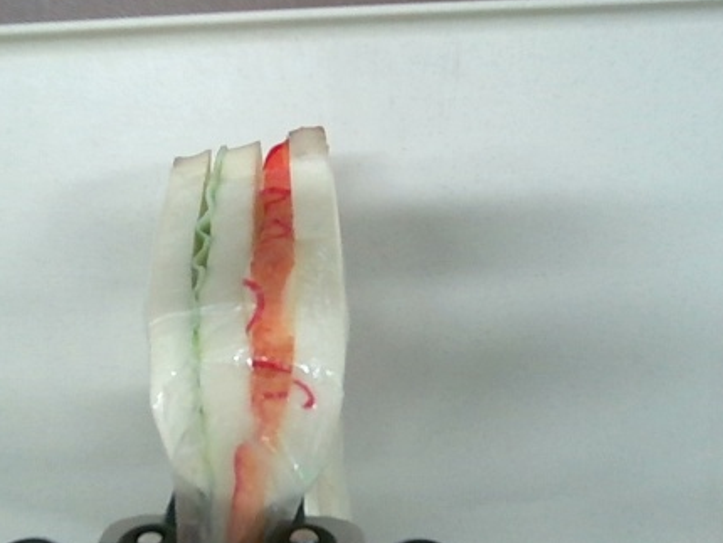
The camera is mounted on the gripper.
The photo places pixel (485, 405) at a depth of 0.292 m.
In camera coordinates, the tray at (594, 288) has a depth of 0.286 m.
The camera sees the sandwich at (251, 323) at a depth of 0.137 m.
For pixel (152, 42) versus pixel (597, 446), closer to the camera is pixel (152, 42).
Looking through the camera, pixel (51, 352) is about 0.259 m away.
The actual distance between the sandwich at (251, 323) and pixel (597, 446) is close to 0.223 m.
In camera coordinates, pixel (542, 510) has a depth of 0.310 m.
